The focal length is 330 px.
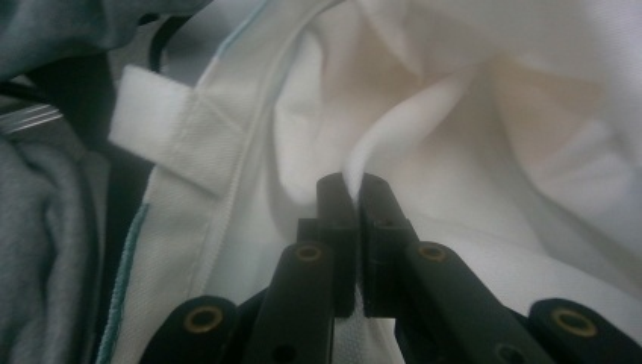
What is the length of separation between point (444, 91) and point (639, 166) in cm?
10.8

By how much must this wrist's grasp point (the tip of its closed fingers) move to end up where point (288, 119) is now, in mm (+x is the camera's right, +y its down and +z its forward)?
(-25, -38, 54)

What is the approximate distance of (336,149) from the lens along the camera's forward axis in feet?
0.578

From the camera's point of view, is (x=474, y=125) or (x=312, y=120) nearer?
(x=312, y=120)

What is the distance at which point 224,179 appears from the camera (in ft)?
0.456

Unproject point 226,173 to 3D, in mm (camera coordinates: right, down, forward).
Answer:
(-40, -3, 140)

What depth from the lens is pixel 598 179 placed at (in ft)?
0.587

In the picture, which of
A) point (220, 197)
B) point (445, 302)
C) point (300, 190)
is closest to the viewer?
point (445, 302)

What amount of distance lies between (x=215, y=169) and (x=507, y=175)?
0.548ft

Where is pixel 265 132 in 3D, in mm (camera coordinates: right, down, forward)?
(-27, -24, 164)

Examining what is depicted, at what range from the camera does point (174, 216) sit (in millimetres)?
115

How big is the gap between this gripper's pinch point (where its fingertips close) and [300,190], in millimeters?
49

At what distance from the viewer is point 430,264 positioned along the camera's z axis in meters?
0.068

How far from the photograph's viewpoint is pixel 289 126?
167 mm

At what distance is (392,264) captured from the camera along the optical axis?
0.079 metres

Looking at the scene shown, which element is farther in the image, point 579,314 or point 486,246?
point 486,246

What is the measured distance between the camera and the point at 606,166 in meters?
0.178

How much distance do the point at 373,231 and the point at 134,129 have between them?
0.094 m

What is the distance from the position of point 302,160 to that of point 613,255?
0.174 m

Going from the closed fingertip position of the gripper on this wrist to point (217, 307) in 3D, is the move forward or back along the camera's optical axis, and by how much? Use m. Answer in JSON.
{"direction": "back", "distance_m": 0.053}

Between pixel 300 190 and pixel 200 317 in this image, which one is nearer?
pixel 200 317

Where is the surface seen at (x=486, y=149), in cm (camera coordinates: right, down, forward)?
(10.2, -2.0, 20.1)

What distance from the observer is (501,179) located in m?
0.196

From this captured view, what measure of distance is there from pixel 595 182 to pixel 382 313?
17.1cm

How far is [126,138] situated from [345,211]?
0.087 metres

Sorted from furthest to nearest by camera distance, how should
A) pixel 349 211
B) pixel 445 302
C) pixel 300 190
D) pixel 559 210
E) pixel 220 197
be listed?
pixel 559 210 → pixel 300 190 → pixel 220 197 → pixel 349 211 → pixel 445 302

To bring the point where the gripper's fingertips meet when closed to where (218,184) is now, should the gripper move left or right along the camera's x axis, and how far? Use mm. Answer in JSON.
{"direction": "left", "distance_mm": 50}
